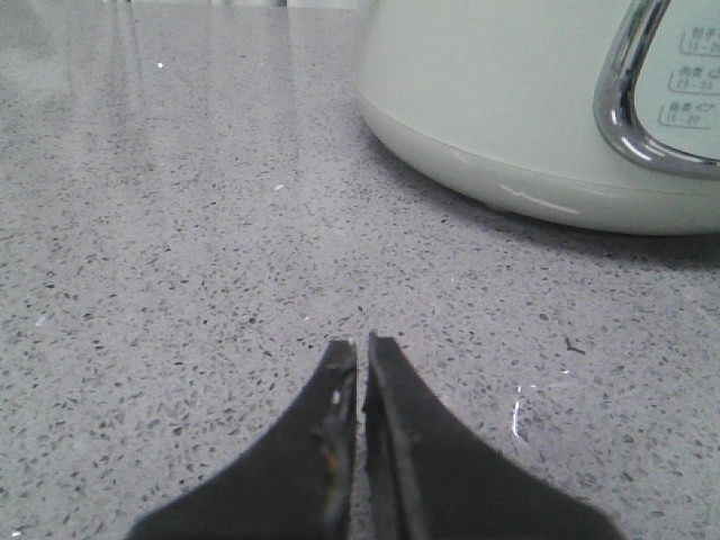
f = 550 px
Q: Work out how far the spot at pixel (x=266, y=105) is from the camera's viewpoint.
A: Around 374 mm.
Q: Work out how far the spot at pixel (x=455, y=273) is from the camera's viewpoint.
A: Around 229 mm.
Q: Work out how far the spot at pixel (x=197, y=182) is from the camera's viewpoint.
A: Around 279 mm.
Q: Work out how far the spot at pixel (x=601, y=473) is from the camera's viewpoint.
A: Around 156 mm.
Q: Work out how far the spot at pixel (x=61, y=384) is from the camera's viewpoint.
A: Around 171 mm.
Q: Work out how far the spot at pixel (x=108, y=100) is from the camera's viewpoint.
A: Around 363 mm.
